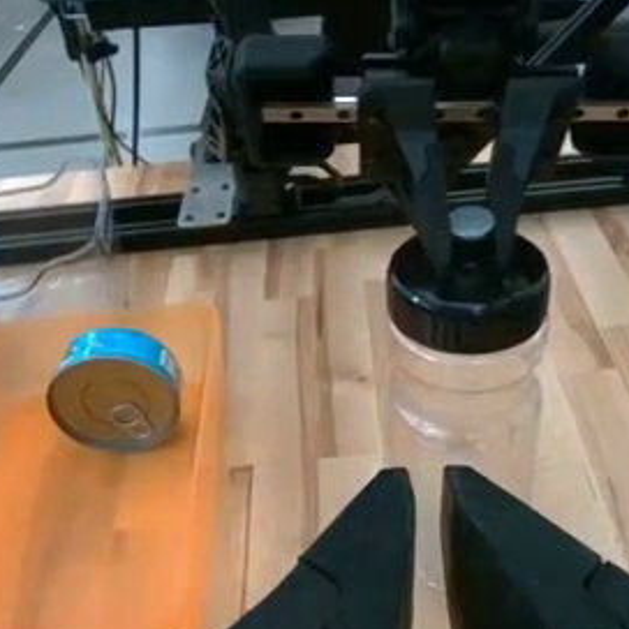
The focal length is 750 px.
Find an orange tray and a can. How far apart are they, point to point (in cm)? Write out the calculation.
Orange tray: pixel (8, 553), depth: about 46.5 cm
Can: pixel (114, 387), depth: about 48.5 cm
Offset across the image: about 12.0 cm
Depth offset = 48.5 - 46.5 = 2.0 cm
Distance = sqrt(offset across the image^2 + depth offset^2) = sqrt(12.0^2 + 2.0^2) = 12.2 cm
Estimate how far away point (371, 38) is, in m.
0.943
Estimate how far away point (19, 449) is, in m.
0.529
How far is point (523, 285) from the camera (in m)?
0.292
